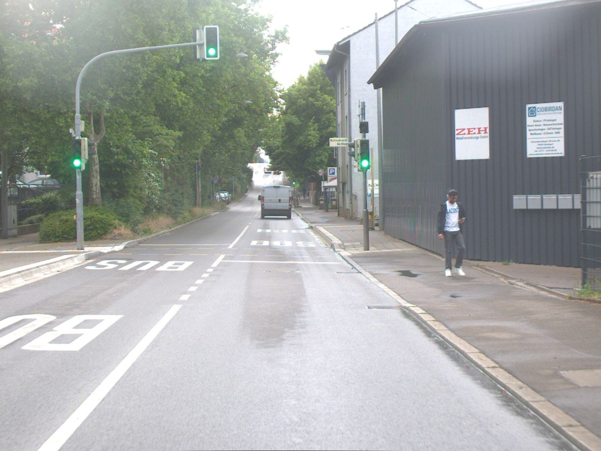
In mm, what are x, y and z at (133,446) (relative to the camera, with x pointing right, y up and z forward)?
(-1044, -1373, 8044)

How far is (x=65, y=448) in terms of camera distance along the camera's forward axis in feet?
26.2

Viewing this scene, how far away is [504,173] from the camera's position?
3031cm

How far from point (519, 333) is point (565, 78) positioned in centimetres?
1592

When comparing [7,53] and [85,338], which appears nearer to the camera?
[85,338]

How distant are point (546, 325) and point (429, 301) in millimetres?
4702

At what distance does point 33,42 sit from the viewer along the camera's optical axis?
42779 mm

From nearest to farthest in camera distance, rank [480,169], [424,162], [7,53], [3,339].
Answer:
[3,339]
[480,169]
[424,162]
[7,53]

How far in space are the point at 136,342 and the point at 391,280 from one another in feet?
38.0

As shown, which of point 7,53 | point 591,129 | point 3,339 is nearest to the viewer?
point 3,339

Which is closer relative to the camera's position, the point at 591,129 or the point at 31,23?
the point at 591,129

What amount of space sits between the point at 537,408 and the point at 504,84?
21421 millimetres

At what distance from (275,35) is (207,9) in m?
19.6

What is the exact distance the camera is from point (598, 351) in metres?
12.3

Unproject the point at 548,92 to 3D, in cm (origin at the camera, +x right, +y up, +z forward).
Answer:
(564, 302, 2938)

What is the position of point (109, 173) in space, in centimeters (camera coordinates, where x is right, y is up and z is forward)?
(-696, 189, 4682)

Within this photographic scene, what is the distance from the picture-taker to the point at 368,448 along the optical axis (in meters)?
8.04

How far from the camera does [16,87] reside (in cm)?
4113

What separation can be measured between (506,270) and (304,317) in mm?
11301

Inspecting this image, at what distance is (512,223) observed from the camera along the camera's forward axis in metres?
30.2

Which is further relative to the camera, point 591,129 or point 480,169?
point 480,169

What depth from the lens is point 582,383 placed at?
10408 mm

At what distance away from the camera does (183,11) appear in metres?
43.4
